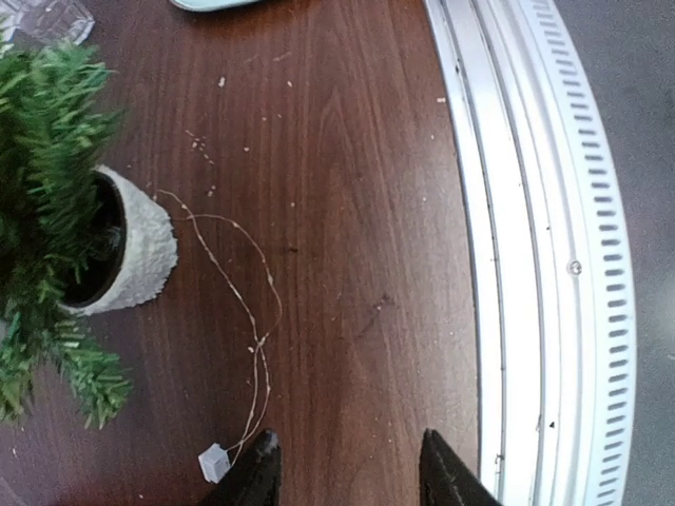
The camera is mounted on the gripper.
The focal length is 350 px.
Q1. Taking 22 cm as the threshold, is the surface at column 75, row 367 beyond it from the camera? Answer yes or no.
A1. No.

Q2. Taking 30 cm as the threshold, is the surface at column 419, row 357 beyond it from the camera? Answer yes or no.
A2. No.

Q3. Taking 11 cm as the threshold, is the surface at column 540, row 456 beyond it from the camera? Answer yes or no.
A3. Yes.

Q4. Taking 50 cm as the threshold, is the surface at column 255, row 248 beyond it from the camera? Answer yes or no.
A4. No.

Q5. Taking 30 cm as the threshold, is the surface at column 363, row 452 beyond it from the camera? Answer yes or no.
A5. No.

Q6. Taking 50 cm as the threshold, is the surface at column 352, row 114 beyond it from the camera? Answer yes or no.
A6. No.

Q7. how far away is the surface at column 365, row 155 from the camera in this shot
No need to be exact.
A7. Around 24 cm.

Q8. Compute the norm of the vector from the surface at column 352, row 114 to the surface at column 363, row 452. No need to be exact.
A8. Around 24 cm.

